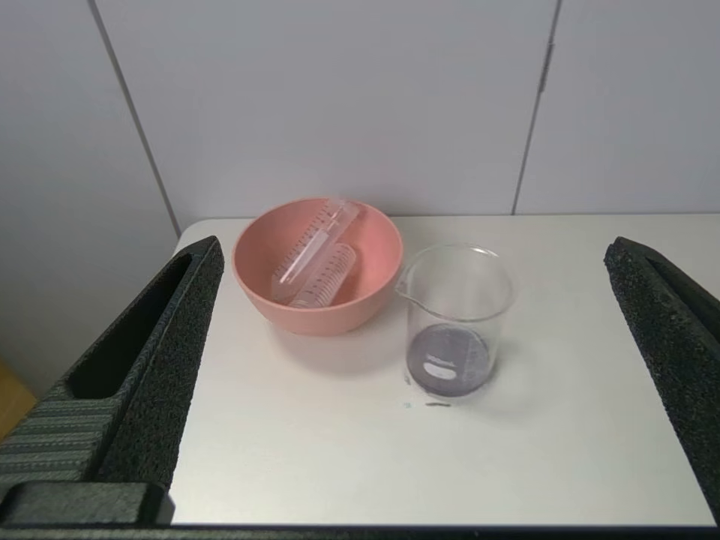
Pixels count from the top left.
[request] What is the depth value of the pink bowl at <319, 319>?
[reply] Approximately 39.7 cm.
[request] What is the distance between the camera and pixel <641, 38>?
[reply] It's roughly 42.6 cm from the lens.
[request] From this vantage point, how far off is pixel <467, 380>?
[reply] 39.1 cm.
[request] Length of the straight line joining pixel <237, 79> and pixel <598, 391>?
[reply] Roughly 42.9 cm in a straight line.
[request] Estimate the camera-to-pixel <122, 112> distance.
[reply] 48.5 cm, roughly.
